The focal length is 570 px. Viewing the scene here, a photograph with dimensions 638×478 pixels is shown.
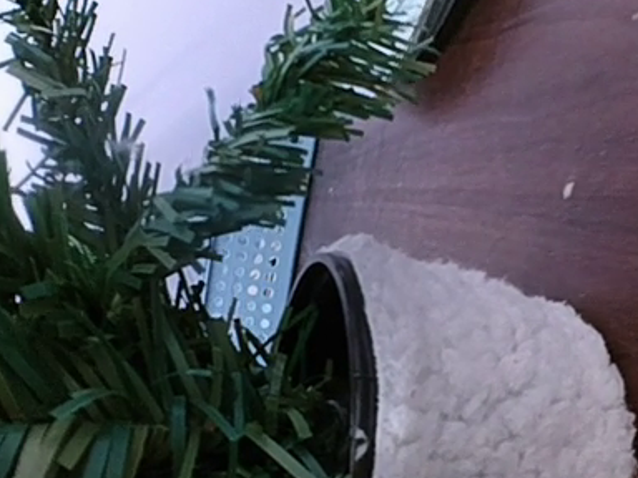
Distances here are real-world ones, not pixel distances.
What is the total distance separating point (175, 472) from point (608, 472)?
86mm

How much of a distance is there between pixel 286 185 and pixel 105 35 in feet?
2.31

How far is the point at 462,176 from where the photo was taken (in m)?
0.22

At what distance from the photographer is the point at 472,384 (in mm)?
94

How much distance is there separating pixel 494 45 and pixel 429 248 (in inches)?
3.55

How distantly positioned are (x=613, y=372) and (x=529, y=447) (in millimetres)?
35

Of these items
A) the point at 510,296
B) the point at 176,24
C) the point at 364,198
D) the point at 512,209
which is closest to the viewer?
the point at 510,296

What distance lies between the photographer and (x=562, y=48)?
159 mm

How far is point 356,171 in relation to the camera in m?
0.38

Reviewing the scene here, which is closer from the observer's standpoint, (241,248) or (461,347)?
(461,347)

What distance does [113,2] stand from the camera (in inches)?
28.14

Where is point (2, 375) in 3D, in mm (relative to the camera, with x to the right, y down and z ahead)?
(-56, 24, 86)

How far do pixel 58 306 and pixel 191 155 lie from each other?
678 millimetres

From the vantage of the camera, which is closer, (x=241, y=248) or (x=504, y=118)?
(x=504, y=118)

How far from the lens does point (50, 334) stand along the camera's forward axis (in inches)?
3.89

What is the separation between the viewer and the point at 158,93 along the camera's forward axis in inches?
29.17

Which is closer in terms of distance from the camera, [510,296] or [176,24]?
[510,296]

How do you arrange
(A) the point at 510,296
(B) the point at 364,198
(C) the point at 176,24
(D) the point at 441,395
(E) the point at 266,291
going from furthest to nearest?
(C) the point at 176,24 → (E) the point at 266,291 → (B) the point at 364,198 → (A) the point at 510,296 → (D) the point at 441,395

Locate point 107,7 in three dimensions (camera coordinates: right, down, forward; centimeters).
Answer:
(-30.7, -31.8, 71.3)

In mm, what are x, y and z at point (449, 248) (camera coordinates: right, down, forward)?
(52, 4, 220)

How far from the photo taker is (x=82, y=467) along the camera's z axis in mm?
86

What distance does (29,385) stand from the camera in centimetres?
8.9

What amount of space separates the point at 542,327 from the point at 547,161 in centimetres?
7.0
